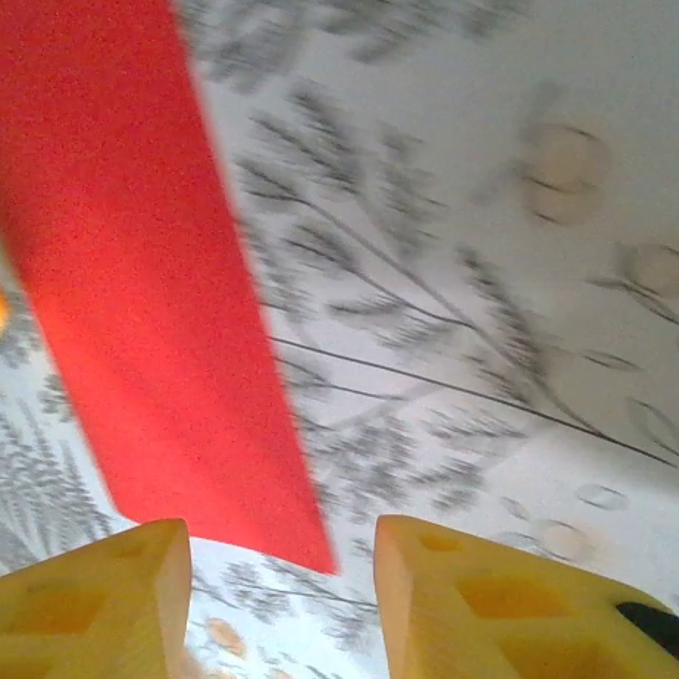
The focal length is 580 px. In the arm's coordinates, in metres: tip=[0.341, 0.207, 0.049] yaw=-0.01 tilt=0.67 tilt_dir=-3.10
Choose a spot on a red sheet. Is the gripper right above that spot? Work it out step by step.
Red sheet: at (60, 69)
Spot straight below the gripper: (392, 430)
Offset right in the picture ≈ -0.091 m
Offset up in the picture ≈ 0.068 m
Picture right, in the arm's axes = (cos(yaw), sin(yaw)) = (cos(-0.01), sin(-0.01)) = (1.000, -0.010)
Picture up, in the arm's axes = (-sin(yaw), cos(yaw)) = (0.010, 1.000)
Move = offset right × picture right + offset up × picture up = -0.091 × (1.000, -0.010) + 0.068 × (0.010, 1.000) = (-0.090, 0.069) m
Target = tip + move = (0.341, 0.207) + (-0.090, 0.069) = (0.251, 0.276) m
Distance to move = √((-0.090)² + 0.069²) = 0.113 m
Lined up (within 0.02 m)? 0.113 ≥ 0.02, so no
